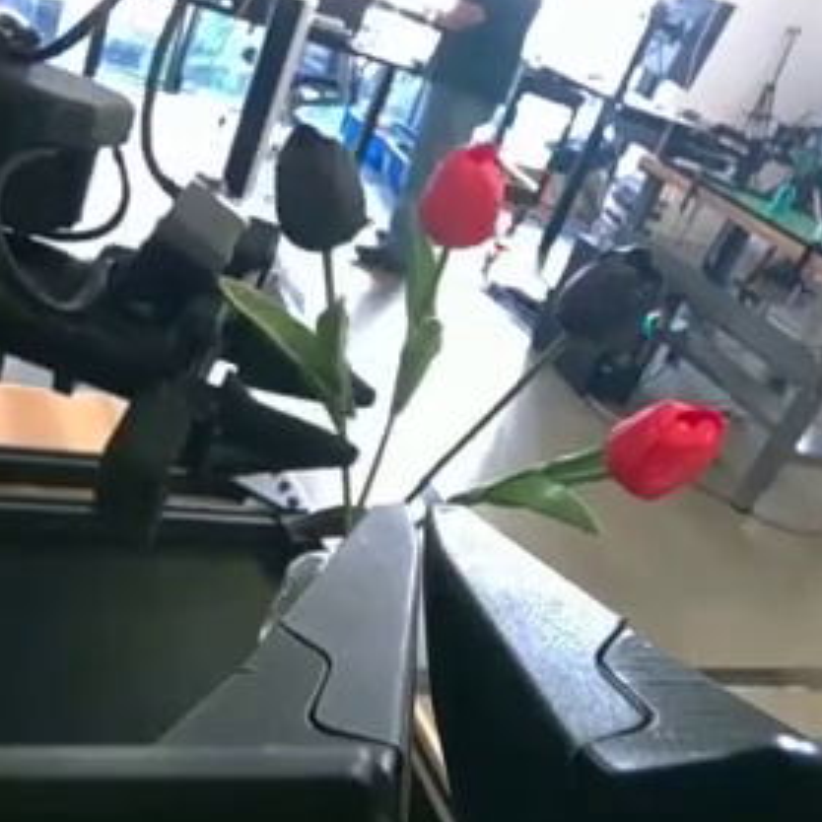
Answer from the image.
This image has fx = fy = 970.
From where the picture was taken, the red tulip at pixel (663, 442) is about 37.4 centimetres away.
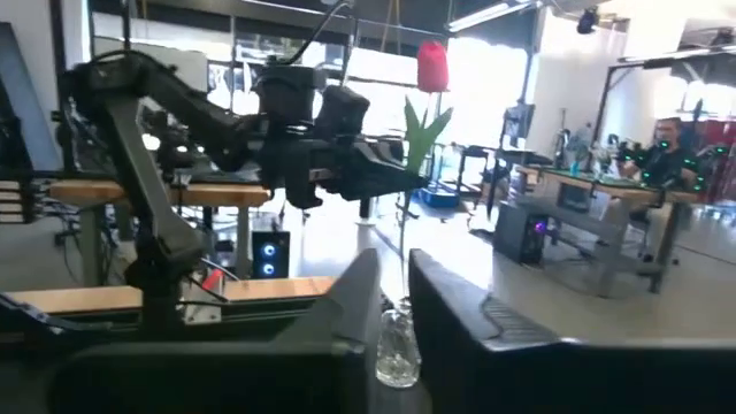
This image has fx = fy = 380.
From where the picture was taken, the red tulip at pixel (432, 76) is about 35.3 centimetres away.
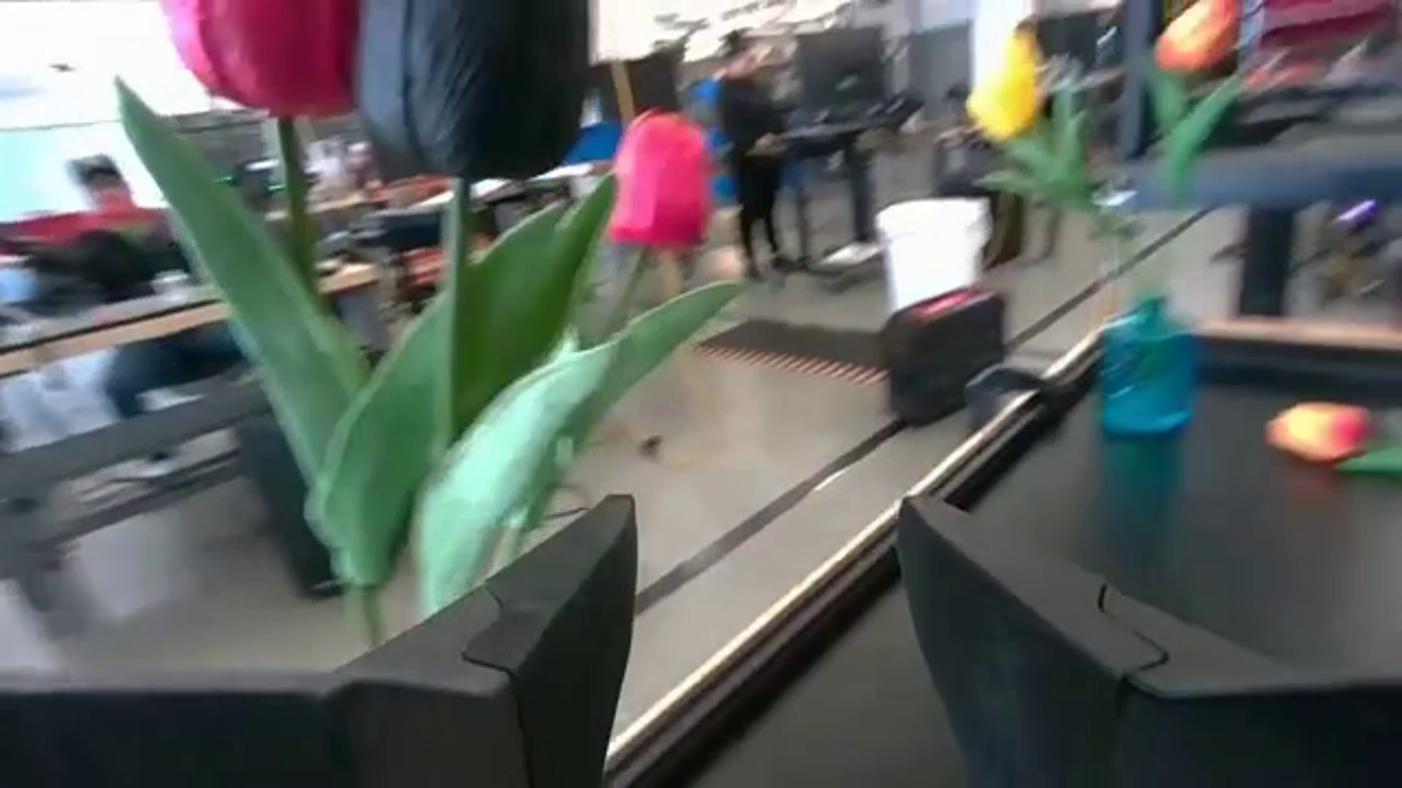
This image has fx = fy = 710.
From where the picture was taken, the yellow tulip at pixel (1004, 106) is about 47.1 centimetres away.
